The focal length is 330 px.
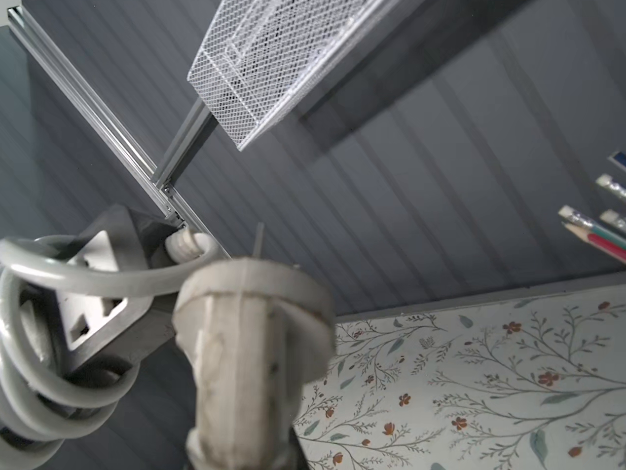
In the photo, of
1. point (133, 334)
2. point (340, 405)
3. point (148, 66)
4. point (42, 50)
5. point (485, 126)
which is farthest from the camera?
point (42, 50)

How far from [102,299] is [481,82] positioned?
399 millimetres

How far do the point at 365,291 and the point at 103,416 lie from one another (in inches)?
21.58

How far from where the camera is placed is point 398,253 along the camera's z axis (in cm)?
55.8

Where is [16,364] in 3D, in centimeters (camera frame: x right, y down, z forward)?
(-10.6, 4.3, 10.1)

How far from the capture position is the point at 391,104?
0.430m

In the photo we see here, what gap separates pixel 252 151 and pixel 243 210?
5.68 inches

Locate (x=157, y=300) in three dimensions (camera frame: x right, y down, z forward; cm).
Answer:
(-5.3, 2.1, 10.5)

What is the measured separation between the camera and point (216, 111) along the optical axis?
0.393 m

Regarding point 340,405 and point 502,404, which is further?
point 340,405

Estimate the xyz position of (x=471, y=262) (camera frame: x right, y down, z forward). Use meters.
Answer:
(0.213, 0.037, 0.508)

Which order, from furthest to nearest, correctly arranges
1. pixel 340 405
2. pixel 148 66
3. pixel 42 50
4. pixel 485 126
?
1. pixel 42 50
2. pixel 148 66
3. pixel 340 405
4. pixel 485 126

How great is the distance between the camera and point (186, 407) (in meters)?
0.681

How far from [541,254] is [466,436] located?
22.7 centimetres

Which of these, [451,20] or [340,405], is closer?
[451,20]

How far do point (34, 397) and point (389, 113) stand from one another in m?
0.431

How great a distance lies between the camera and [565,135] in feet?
1.237

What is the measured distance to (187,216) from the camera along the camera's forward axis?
77.9 centimetres

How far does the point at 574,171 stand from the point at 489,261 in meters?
0.142

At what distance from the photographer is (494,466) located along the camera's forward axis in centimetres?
32.1

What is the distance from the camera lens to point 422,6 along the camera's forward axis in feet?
1.189

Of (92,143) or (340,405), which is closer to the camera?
(340,405)

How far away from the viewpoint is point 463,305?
501 millimetres
